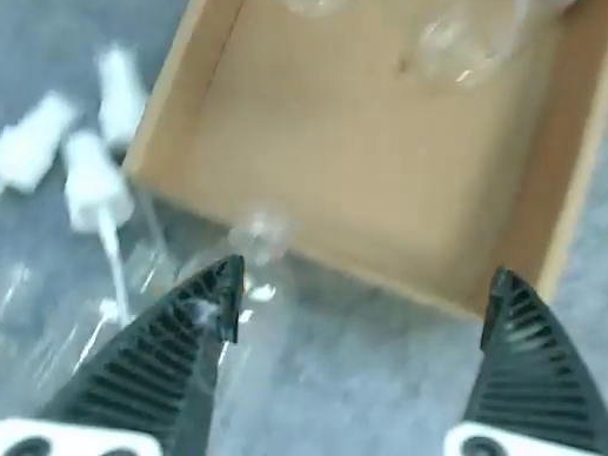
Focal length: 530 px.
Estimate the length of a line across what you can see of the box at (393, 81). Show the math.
Actual size ≈ 15.4 cm
Opposite edges: (187, 10), (596, 152)
Size in the image = √((596 - 187)² + (152 - 10)²) = 433 px
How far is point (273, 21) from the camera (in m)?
0.24
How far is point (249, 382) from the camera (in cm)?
21.3
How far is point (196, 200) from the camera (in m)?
0.19
